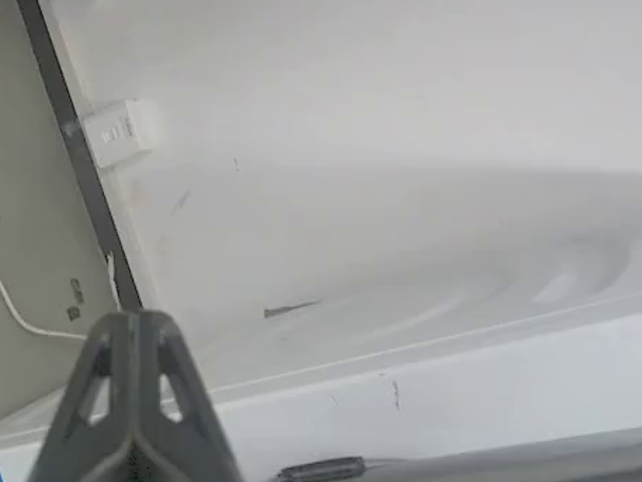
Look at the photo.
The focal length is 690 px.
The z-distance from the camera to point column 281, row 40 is 44.5 in.
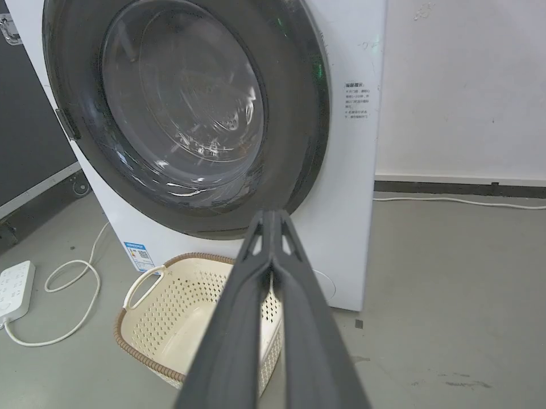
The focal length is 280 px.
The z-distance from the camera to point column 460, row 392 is 19.1 in.
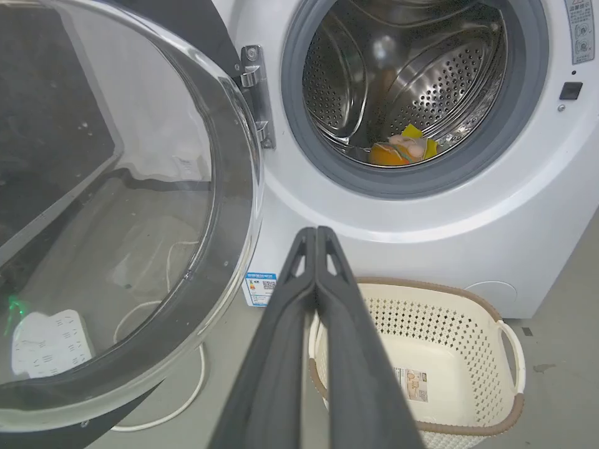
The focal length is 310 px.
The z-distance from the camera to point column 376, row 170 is 20.0 in.
